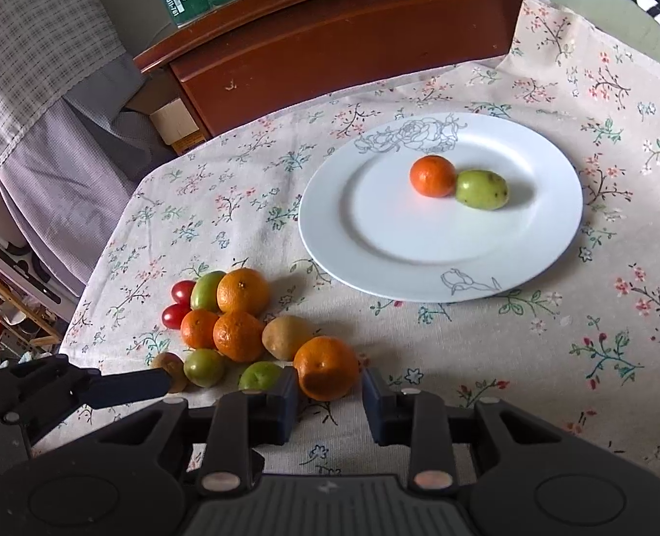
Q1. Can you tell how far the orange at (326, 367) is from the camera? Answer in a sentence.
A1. The orange at (326, 367) appears at a camera distance of 16.8 centimetres.

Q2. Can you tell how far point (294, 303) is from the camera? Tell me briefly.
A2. Point (294, 303) appears at a camera distance of 23.5 centimetres.

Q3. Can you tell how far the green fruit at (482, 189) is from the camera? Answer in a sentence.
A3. The green fruit at (482, 189) appears at a camera distance of 21.3 centimetres.

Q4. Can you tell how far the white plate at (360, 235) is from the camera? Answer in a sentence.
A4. The white plate at (360, 235) appears at a camera distance of 24.5 centimetres.

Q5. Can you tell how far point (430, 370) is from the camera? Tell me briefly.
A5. Point (430, 370) appears at a camera distance of 17.3 centimetres.

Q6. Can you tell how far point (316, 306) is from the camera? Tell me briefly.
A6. Point (316, 306) appears at a camera distance of 22.7 centimetres.

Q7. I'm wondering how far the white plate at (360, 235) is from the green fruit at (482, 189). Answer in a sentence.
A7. Measured point to point, the green fruit at (482, 189) and the white plate at (360, 235) are 8.8 centimetres apart.

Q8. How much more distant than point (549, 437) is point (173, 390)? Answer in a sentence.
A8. The depth of point (173, 390) exceeds that of point (549, 437) by 14.4 centimetres.

